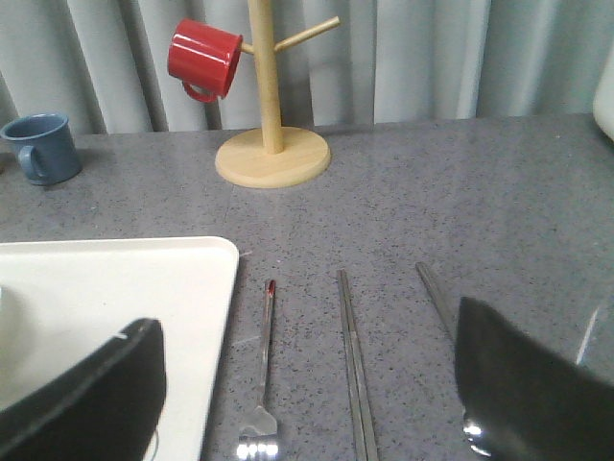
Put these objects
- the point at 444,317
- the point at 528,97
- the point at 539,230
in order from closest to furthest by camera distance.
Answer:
the point at 444,317
the point at 539,230
the point at 528,97

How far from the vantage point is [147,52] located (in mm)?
659

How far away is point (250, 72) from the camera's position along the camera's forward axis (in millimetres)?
657

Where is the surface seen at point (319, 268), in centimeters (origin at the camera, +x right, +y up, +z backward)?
(1.5, -4.6, -43.9)

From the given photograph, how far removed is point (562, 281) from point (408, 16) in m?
0.381

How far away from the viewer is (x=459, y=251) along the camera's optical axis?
449mm

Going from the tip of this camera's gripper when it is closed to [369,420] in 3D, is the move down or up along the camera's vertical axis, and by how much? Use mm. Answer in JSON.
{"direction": "down", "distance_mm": 101}

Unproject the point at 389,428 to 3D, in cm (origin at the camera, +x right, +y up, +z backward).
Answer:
(5.6, -13.6, -30.9)

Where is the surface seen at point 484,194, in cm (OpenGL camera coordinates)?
(19.9, 2.7, -52.4)

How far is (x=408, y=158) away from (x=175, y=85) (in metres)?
0.342

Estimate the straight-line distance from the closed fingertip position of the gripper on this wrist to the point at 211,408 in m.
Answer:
0.242

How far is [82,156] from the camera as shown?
653 millimetres

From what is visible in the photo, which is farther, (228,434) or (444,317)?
(444,317)

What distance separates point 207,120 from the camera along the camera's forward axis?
717 mm

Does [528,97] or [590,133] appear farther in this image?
[528,97]

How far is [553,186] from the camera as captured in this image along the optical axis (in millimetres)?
529

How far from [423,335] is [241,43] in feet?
1.191

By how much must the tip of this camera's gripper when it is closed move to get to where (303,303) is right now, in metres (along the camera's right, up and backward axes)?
(-0.003, -0.040, -0.287)

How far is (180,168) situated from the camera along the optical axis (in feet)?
2.002

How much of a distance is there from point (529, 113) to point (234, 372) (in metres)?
0.575

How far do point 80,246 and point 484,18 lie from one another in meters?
0.557

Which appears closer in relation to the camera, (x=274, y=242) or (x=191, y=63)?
(x=274, y=242)

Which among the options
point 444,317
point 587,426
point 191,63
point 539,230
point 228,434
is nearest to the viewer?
point 587,426

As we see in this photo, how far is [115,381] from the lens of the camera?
8.9 centimetres

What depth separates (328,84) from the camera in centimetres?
66.7

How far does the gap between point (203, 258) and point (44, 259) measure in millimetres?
156

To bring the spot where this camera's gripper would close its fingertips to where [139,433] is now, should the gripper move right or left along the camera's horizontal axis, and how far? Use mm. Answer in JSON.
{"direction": "left", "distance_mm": 37}
